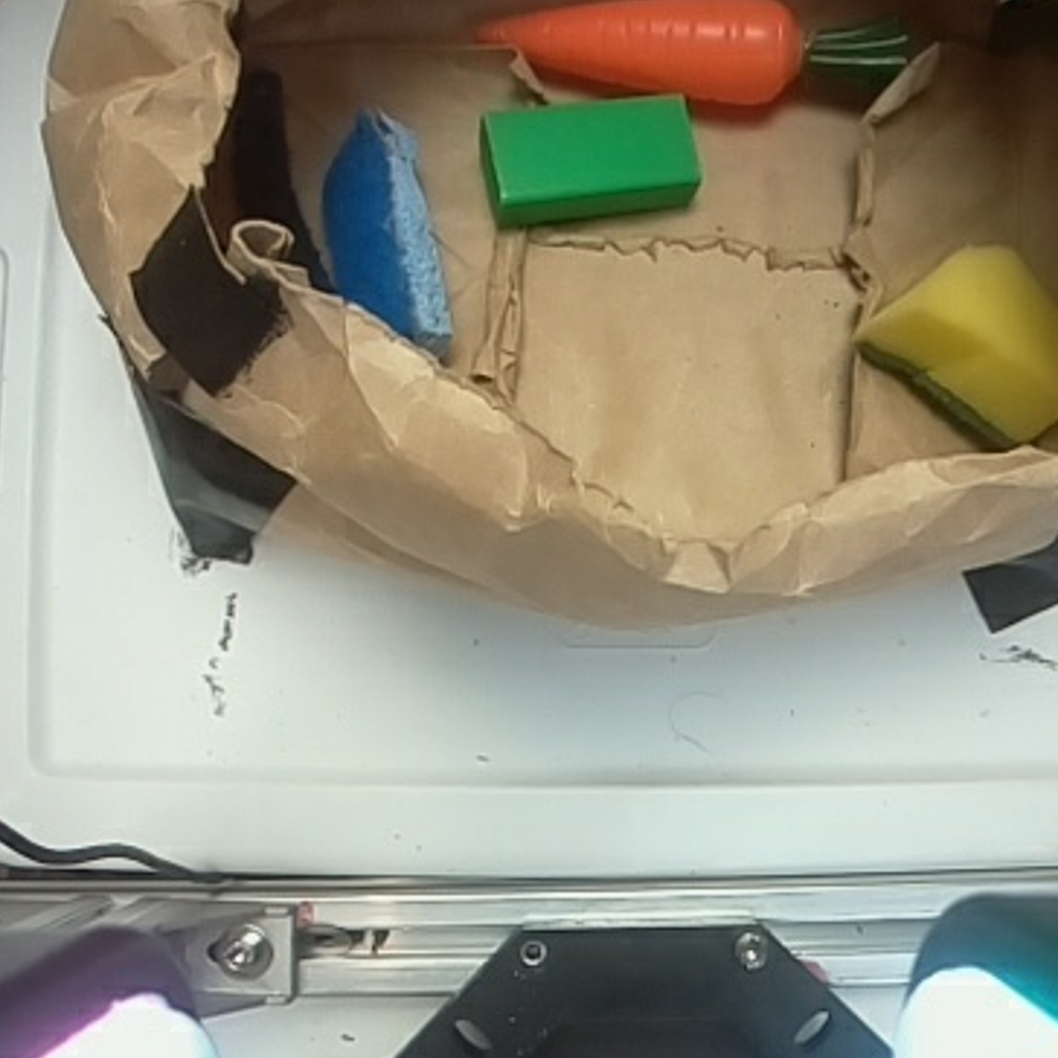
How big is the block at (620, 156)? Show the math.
True span ≈ 6.2 cm
Edges: (488, 173), (695, 147)
Span in the image = √((695 - 488)² + (173 - 147)²) = 209 px
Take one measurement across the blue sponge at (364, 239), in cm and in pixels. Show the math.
True span ≈ 3.0 cm
Edges: (328, 247), (430, 227)
Span in the image = √((430 - 328)² + (247 - 227)²) = 104 px
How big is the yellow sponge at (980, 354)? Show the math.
True span ≈ 5.4 cm
Edges: (920, 282), (1044, 432)
Span in the image = √((1044 - 920)² + (432 - 282)²) = 195 px
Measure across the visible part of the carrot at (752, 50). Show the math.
True span ≈ 11.3 cm
Edges: (518, 50), (908, 50)
Span in the image = 908 - 518 = 390 px
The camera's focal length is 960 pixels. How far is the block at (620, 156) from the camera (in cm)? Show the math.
Depth = focal length · true span / span in the image = 960 · 6.2 / 209 = 28.5 cm
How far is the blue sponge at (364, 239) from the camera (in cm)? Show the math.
Depth = focal length · true span / span in the image = 960 · 3.0 / 104 = 27.7 cm
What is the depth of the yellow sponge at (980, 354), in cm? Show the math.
Depth = focal length · true span / span in the image = 960 · 5.4 / 195 = 26.6 cm
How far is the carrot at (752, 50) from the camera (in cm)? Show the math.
Depth = focal length · true span / span in the image = 960 · 11.3 / 390 = 27.8 cm
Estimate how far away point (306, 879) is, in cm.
27.9
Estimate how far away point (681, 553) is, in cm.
15.2
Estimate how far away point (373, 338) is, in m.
0.163
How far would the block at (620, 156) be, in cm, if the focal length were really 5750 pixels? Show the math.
Depth = focal length · true span / span in the image = 5750 · 6.2 / 209 = 170.6 cm
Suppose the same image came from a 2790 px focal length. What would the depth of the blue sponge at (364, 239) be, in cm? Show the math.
Depth = focal length · true span / span in the image = 2790 · 3.0 / 104 = 80.5 cm
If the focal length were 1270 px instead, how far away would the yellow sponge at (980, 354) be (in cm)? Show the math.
Depth = focal length · true span / span in the image = 1270 · 5.4 / 195 = 35.2 cm
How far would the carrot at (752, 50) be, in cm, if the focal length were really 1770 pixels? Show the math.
Depth = focal length · true span / span in the image = 1770 · 11.3 / 390 = 51.3 cm
